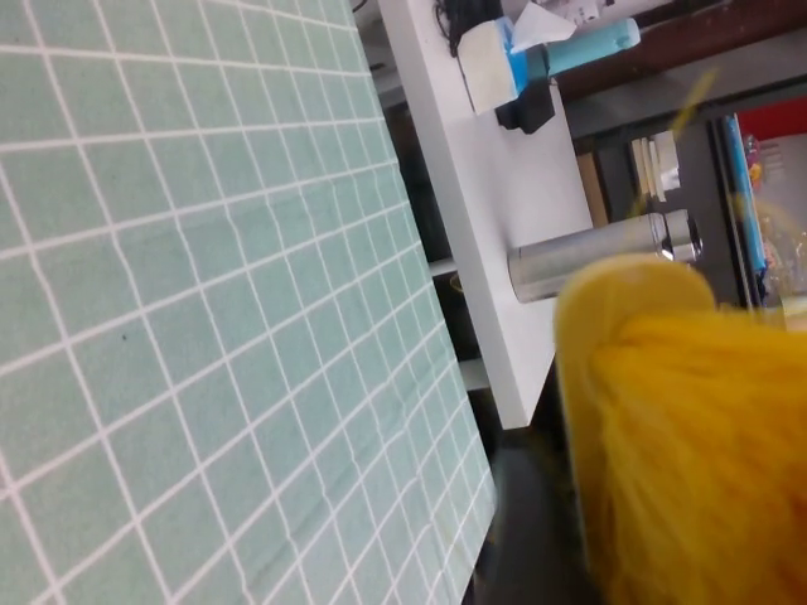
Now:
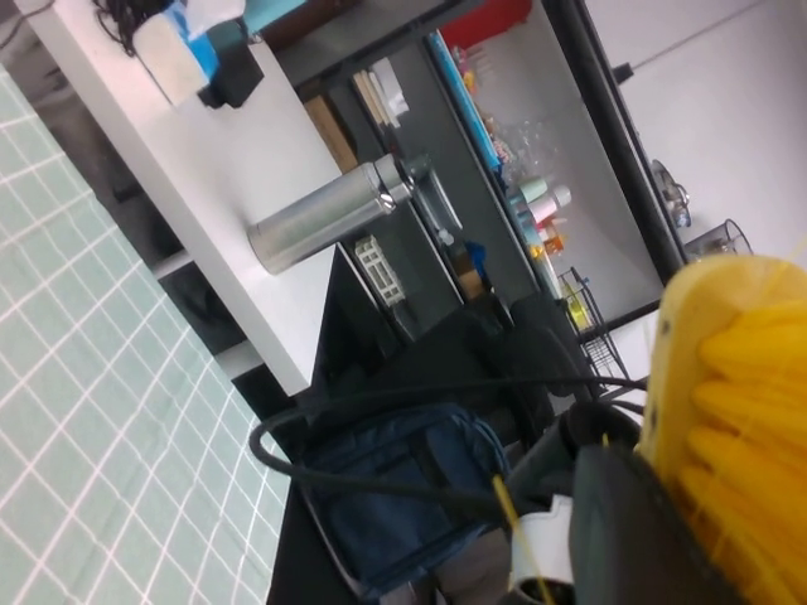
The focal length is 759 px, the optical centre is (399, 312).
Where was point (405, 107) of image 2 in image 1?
[677, 184]
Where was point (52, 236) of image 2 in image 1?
[358, 189]
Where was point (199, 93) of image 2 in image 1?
[498, 111]
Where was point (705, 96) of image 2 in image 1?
out of view
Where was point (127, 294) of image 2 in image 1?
[403, 268]
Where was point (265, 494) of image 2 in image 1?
[470, 517]
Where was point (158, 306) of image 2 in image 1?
[423, 290]
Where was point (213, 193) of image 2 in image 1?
[489, 205]
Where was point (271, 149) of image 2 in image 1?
[543, 185]
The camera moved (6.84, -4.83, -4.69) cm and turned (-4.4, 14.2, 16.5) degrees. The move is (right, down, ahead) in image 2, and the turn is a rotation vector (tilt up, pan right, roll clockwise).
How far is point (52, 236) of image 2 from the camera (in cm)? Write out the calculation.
Same point in image 1: (358, 189)
Lens distortion: small
Corrected for the turn = (358, 189) rotated by (4.4, -14.2, -16.5) degrees = (118, 167)
Parallax in y = 167 - 236 = -69 px
Pixels from centre = 167 - 312 = -145 px
Depth = (focal length · move down - pixels from centre · move ahead) / parallax = (759 · (-4.83) - (-145) · (-4.69)) / (-69) = (-3665.97 - 680.05) / (-69) = -4346.02 / (-69) = 63.0 cm
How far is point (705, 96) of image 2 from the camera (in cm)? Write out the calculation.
Same point in image 1: out of view, so can't triangulate
Depth by eye ≈ 269.6 cm
